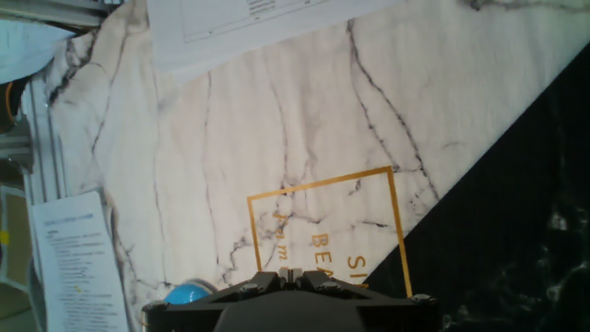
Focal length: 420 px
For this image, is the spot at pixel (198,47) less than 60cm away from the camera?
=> yes
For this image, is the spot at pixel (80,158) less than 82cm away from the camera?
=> yes
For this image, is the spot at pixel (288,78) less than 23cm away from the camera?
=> no
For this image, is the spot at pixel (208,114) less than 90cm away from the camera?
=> yes
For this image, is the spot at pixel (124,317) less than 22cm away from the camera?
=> no
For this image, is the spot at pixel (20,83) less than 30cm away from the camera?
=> no
